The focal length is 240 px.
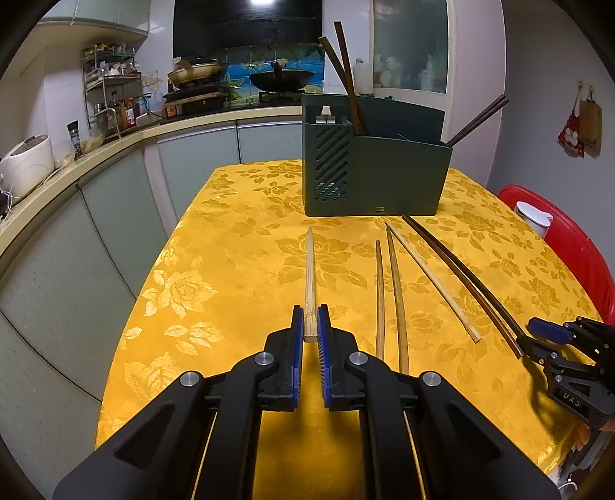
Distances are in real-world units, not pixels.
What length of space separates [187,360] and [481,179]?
1.15 metres

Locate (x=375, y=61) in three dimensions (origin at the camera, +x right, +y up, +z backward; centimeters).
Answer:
(42.3, 118.4, -104.6)

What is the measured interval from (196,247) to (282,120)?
77.3 cm

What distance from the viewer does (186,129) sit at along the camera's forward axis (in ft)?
2.56

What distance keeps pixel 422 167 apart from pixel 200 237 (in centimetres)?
31.1

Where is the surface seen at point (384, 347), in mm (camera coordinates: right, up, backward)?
(61, -72, -168)

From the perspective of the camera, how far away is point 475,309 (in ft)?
0.62

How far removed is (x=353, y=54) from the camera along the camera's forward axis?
3.463ft

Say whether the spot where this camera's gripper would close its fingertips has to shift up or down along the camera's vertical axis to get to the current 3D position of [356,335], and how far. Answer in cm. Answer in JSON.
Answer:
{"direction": "down", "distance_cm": 2.9}

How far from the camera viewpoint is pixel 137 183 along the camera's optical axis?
0.77 meters

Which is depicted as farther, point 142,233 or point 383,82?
point 383,82

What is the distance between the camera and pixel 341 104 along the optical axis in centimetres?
22.3

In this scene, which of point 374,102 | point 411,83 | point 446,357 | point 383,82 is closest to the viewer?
point 446,357

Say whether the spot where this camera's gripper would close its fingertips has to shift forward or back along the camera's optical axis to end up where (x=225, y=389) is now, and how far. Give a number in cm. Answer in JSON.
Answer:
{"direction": "back", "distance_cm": 7.2}

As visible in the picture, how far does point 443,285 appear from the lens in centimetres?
21.4

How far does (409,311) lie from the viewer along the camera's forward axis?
0.20 m

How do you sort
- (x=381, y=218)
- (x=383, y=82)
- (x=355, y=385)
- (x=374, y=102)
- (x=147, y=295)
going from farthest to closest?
(x=383, y=82) > (x=381, y=218) > (x=374, y=102) > (x=147, y=295) > (x=355, y=385)

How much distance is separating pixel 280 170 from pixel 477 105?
2.662ft

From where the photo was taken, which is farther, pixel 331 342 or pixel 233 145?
pixel 233 145

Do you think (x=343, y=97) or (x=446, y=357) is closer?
(x=446, y=357)

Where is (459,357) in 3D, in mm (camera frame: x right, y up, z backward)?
(126, -85, -152)

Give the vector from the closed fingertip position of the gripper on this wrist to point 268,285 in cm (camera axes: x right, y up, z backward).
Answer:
(-3.6, 0.6, -9.2)

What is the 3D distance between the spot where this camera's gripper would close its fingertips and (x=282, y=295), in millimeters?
84

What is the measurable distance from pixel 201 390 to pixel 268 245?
22.0 centimetres

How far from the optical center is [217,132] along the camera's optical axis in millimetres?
814

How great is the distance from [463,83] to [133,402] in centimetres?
108.6

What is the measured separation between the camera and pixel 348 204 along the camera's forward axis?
0.31 metres
